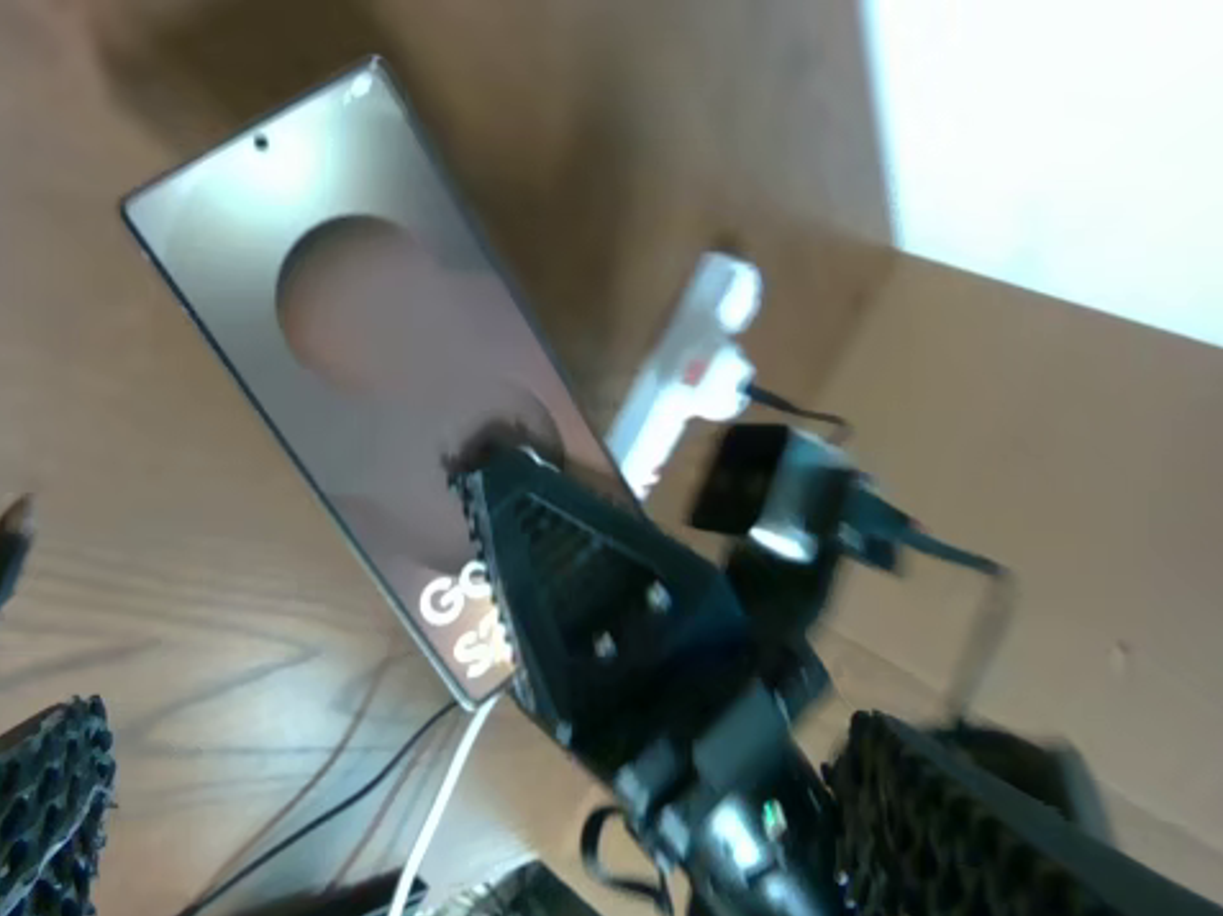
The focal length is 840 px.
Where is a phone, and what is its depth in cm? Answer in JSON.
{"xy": [311, 239], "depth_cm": 20.5}
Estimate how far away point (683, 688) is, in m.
0.229
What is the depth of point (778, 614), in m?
0.259
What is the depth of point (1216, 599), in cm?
73.0
